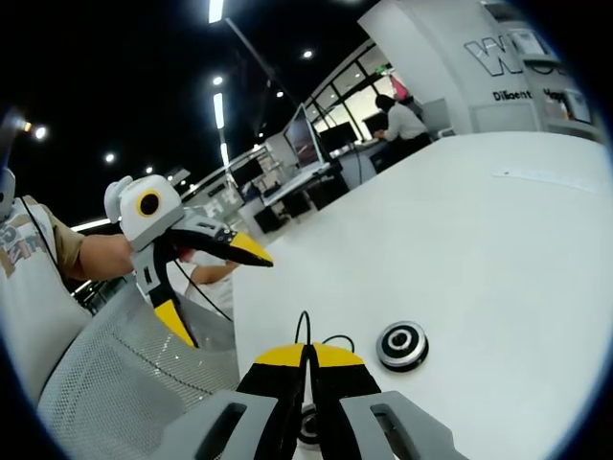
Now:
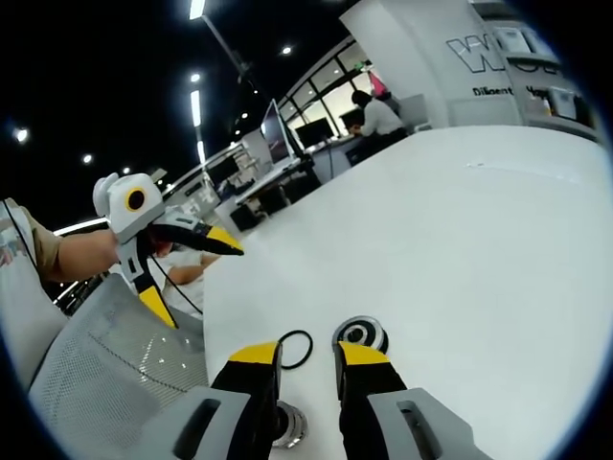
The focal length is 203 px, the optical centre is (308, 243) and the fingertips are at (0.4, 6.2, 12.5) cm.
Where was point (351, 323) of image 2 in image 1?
[396, 327]
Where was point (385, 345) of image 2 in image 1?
[426, 351]
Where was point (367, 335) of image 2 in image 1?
[411, 340]
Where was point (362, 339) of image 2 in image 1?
[405, 344]
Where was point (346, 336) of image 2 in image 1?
[390, 341]
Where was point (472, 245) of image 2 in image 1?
[502, 255]
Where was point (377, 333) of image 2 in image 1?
[420, 339]
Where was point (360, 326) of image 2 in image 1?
[405, 330]
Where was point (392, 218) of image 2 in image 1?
[425, 227]
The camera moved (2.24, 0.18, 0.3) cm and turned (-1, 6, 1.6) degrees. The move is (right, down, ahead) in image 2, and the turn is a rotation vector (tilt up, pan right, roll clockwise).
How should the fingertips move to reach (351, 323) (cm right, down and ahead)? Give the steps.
In image 1: (396, 327)
Lens distortion: too large to triangulate
Estimated depth ≈ 15.4 cm
Right of the camera ≈ 3.5 cm
Down from the camera ≈ 6.5 cm
From the fingertips = (right, down, depth) − fingertips = (3.5, 6.5, 15.4) − (0.4, 6.2, 12.5) = (3.1, 0.3, 2.9) cm
Would the fingertips close on that exact spot? no
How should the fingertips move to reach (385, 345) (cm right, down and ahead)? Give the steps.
In image 1: (426, 351)
Lens distortion: too large to triangulate
Estimated depth ≈ 13.4 cm
Right of the camera ≈ 5.9 cm
Down from the camera ≈ 7.9 cm
From the fingertips = (right, down, depth) − fingertips = (5.9, 7.9, 13.4) − (0.4, 6.2, 12.5) = (5.5, 1.7, 0.9) cm
Would the fingertips close on that exact spot? no
